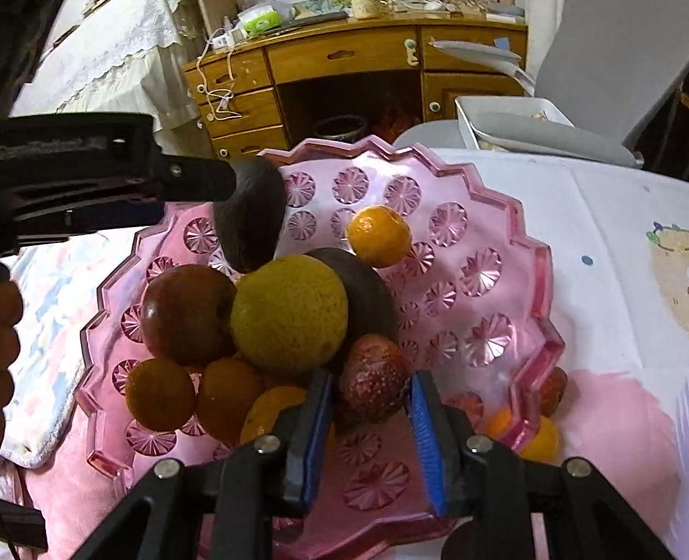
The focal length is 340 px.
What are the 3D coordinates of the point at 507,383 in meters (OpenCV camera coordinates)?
(0.064, 0.041, 0.118)

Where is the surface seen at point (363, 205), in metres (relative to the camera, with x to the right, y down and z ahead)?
(0.014, -0.055, 0.246)

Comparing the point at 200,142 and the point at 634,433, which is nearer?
the point at 634,433

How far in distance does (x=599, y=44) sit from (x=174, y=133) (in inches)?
54.42

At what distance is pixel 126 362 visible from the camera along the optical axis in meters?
0.177

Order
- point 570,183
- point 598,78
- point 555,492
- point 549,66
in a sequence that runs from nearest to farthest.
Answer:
1. point 555,492
2. point 570,183
3. point 598,78
4. point 549,66

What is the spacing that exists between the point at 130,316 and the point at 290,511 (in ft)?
0.633

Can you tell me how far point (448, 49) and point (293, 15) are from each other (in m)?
0.942

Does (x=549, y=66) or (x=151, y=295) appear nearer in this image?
(x=151, y=295)

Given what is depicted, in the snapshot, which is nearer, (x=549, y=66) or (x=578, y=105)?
(x=578, y=105)

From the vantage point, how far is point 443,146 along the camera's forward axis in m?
0.714

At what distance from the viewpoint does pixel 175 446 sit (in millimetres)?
149

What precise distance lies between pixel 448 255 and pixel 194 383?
16.6 cm

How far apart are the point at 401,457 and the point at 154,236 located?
0.229m

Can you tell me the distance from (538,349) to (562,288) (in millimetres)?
124

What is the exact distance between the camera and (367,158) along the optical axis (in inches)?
9.49

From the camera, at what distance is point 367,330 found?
180 millimetres

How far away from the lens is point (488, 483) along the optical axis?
0.059 m

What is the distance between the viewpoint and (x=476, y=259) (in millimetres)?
180

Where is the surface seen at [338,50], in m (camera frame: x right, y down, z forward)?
(-0.033, -0.725, 0.887)

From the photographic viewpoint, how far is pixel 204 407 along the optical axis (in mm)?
148

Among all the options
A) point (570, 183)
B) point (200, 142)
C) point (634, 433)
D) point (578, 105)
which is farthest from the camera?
point (200, 142)

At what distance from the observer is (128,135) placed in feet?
0.237
